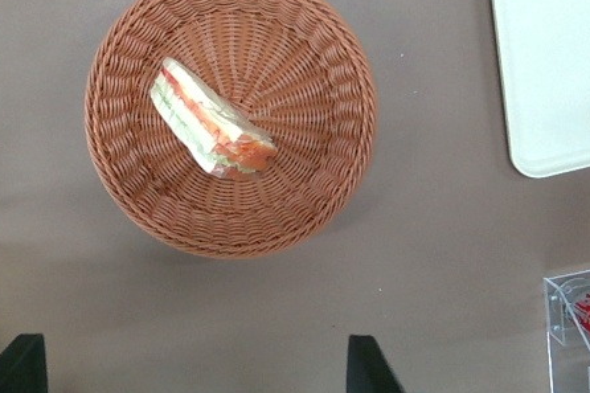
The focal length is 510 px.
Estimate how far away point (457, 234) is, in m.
0.599
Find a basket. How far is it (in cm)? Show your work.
Location: (320, 159)
Endpoints: (85, 112), (376, 112)
Apparent span = 376 - 85 = 291 px
Real span ≈ 29.0 cm
Depth = focal length · real span / apparent span = 510 · 29.0 / 291 = 50.8 cm
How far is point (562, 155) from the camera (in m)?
0.572
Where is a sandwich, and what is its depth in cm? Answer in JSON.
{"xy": [208, 119], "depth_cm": 46.3}
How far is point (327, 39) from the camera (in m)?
0.507
